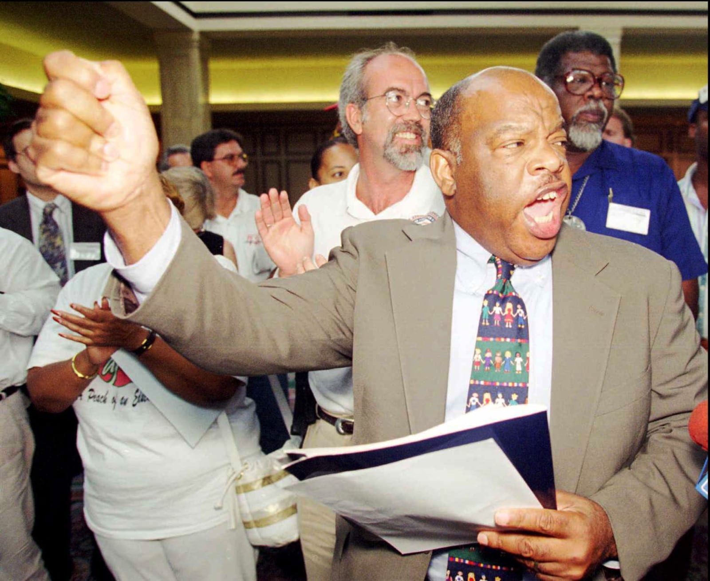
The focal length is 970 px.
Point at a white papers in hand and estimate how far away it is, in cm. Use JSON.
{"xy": [427, 484], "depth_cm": 116.3}
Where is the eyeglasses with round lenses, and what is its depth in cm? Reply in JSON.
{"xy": [404, 101], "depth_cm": 191.4}
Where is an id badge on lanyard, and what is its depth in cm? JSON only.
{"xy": [627, 217], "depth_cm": 184.0}
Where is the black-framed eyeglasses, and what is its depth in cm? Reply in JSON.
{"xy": [591, 79], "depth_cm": 190.9}
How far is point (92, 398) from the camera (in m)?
1.617
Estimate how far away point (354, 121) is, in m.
1.973
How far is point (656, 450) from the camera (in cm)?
131.1
